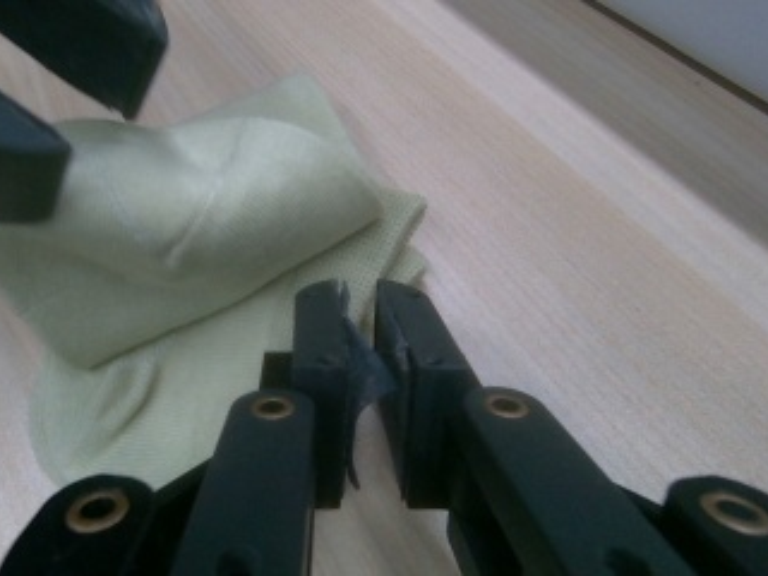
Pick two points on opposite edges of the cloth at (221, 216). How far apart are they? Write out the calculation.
Real span: about 9.9 cm
Edges: (42, 369), (336, 118)
Span in pixels = sqrt((336 - 42)^2 + (369 - 118)^2) = 387 px
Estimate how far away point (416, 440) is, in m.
0.070
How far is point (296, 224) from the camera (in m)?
0.108
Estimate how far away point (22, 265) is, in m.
0.109
